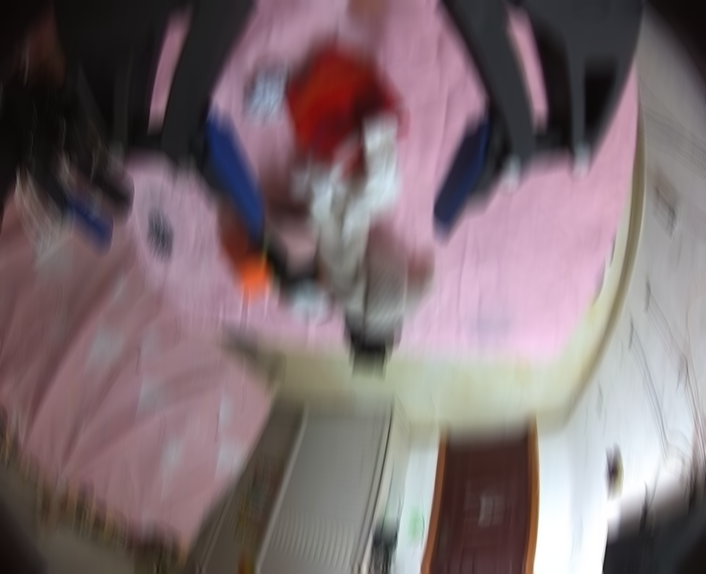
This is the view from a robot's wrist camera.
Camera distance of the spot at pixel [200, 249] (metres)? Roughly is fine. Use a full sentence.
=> In camera coordinates, the spot at pixel [200, 249] has a depth of 0.28 m.
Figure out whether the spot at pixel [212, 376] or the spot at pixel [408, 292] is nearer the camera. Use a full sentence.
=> Between the spot at pixel [408, 292] and the spot at pixel [212, 376], the one closer to the camera is the spot at pixel [408, 292].
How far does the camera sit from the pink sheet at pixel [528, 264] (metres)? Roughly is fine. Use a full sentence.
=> Along the camera's viewing axis, the pink sheet at pixel [528, 264] is 0.20 m out.
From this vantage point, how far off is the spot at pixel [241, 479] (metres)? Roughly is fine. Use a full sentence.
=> Looking through the camera, the spot at pixel [241, 479] is about 1.84 m away.
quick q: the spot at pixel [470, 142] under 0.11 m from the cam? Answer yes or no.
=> yes
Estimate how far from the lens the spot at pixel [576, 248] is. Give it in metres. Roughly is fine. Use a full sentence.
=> The image puts the spot at pixel [576, 248] at a depth of 0.18 m.
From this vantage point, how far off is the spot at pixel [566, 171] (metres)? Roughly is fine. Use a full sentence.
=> From where the picture was taken, the spot at pixel [566, 171] is about 0.14 m away.
